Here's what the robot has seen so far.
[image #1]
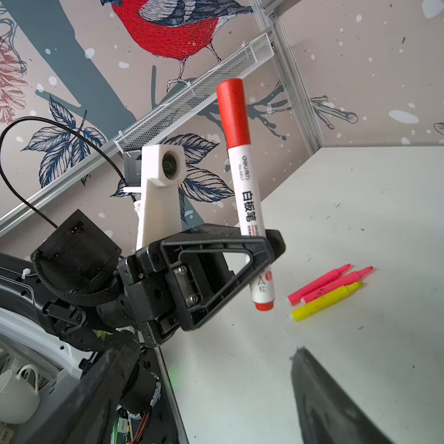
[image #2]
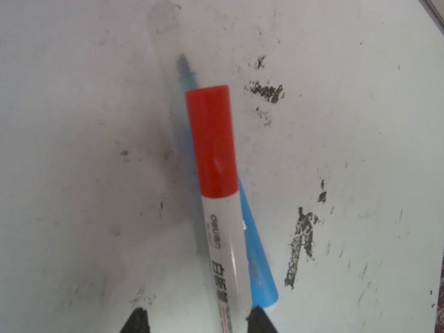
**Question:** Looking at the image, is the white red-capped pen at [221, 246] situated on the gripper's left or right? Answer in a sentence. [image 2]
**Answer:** To bring the tool in line with the white red-capped pen at [221, 246], nudge it right.

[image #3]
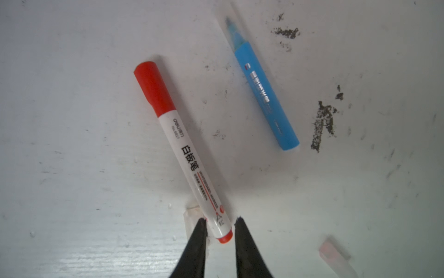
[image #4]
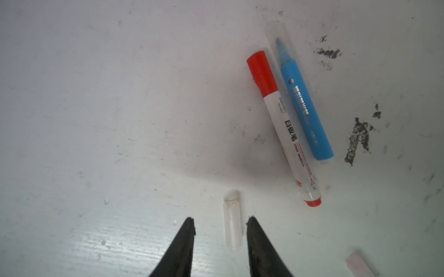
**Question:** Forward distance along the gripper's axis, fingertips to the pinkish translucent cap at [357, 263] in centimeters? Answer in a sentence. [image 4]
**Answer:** For the fingertips to be even with the pinkish translucent cap at [357, 263], the arm must advance 2.3 centimetres.

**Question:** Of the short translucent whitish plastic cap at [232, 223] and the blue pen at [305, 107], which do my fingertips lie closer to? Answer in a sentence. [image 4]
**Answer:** Of the short translucent whitish plastic cap at [232, 223] and the blue pen at [305, 107], the one closer to the gripper's fingertips is the short translucent whitish plastic cap.

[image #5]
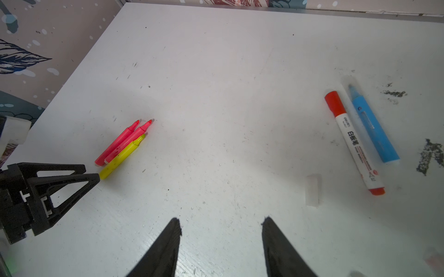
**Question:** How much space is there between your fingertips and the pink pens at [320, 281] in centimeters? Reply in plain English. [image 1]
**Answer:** Distance from the fingertips to the pink pens at [320, 281]: 38.9 centimetres.

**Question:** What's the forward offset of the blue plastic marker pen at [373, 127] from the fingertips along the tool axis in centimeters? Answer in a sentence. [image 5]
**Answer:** The along-axis distance from the fingertips to the blue plastic marker pen at [373, 127] works out to 13.4 centimetres.

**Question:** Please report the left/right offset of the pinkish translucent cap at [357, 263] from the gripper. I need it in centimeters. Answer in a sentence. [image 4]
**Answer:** Measured left/right from the fingertips, the pinkish translucent cap at [357, 263] sits 13.9 centimetres to the right.

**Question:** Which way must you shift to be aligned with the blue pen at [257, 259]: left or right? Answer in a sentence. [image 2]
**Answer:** Horizontally, the blue pen at [257, 259] is offset from the gripper to the right.

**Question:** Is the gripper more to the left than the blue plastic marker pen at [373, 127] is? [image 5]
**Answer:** Yes.

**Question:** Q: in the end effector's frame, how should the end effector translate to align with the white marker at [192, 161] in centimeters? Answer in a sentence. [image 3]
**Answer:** The horizontal and vertical correction to target the white marker at [192, 161] is 2.1 centimetres to the left and 1.6 centimetres up.

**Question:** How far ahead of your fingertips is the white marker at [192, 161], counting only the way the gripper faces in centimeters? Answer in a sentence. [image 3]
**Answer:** Only counting the approach direction, the white marker at [192, 161] is forward of the fingertip plane by 4.0 centimetres.

